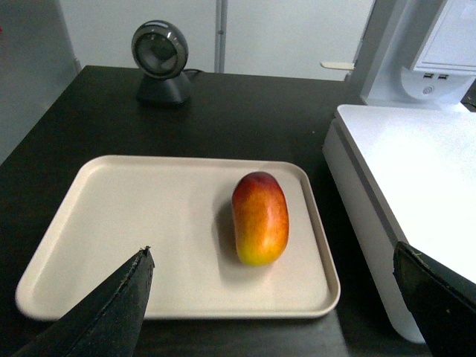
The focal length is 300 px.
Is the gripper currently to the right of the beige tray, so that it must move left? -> Yes
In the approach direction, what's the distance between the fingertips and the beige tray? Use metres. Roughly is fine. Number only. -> 0.23
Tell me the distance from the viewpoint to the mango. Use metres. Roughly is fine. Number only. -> 0.31
